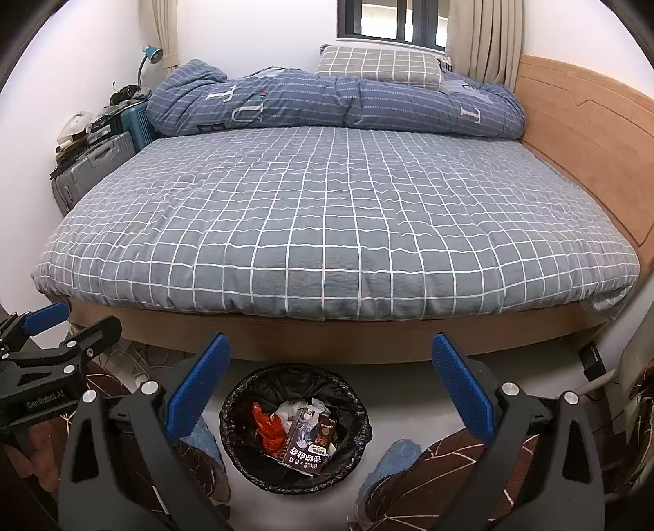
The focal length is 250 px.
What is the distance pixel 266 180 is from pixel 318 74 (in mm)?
813

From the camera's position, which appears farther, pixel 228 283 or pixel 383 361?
pixel 383 361

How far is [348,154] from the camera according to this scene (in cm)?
65.2

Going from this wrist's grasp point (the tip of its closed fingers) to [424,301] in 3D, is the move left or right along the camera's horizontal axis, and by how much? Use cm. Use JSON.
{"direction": "right", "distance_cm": 12.5}

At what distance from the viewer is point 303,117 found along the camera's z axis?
0.882m

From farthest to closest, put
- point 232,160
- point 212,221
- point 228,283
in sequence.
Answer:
point 232,160 > point 212,221 > point 228,283

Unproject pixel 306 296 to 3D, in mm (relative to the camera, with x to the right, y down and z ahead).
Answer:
(-35, 39, 328)

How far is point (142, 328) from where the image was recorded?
0.438m

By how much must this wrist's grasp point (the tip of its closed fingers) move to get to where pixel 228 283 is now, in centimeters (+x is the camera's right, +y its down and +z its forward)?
(-14.8, -1.2, 20.1)

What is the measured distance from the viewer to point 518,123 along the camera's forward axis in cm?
90.0

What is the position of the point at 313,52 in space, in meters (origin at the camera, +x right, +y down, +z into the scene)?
(-0.111, -1.190, 1.023)

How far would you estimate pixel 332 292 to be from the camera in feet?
1.079

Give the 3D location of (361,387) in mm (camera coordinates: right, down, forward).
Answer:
(83, 358, 680)

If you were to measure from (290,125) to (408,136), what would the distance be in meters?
0.480

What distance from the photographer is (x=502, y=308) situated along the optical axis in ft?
1.110

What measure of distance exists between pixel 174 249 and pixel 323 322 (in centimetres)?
26.8

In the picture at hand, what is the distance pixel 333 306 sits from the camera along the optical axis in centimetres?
33.3

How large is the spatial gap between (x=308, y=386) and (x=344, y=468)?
0.702 feet

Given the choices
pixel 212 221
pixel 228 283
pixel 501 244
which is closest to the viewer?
pixel 228 283

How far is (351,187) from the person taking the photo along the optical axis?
0.493 metres

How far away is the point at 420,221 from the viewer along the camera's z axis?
410 mm

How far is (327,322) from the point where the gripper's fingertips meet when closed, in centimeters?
26.0

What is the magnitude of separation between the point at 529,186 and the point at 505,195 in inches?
7.82

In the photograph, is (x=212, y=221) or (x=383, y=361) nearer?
(x=212, y=221)

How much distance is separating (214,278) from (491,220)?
1.636 ft

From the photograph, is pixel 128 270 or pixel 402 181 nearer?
pixel 128 270

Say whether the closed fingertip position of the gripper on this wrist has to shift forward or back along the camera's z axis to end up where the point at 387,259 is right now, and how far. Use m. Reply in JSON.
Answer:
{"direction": "forward", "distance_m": 0.214}
